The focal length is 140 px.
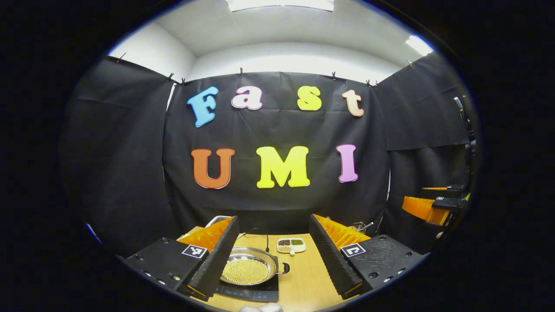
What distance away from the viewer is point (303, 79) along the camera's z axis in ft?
3.308

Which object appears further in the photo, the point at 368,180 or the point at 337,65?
the point at 337,65

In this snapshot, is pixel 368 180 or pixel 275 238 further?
pixel 368 180

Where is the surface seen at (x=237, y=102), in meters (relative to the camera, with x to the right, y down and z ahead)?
(-0.292, -0.476, 0.941)

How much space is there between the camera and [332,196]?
882mm

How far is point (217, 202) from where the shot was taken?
2.759 ft

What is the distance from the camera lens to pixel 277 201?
0.874 meters

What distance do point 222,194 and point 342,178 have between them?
839 mm

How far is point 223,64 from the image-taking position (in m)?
1.007

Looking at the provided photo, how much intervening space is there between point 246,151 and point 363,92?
4.118ft

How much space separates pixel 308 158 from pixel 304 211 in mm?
420

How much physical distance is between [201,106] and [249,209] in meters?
0.954

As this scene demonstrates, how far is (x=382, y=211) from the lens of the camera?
85.4 centimetres

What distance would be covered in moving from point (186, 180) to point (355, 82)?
1807 mm

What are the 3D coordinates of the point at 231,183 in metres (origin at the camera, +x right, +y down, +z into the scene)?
(-0.296, 0.195, 0.869)

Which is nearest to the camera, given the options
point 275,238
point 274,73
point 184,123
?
point 275,238

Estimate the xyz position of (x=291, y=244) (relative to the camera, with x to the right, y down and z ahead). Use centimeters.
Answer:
(8.4, 56.2, 64.9)

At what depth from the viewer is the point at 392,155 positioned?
873 mm

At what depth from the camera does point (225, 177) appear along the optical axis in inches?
34.27

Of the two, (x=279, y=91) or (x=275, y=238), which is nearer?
(x=275, y=238)

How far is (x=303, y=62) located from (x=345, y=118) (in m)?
0.807

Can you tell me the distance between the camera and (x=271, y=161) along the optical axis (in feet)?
2.986

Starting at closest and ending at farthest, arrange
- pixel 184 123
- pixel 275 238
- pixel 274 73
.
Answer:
pixel 275 238 < pixel 184 123 < pixel 274 73
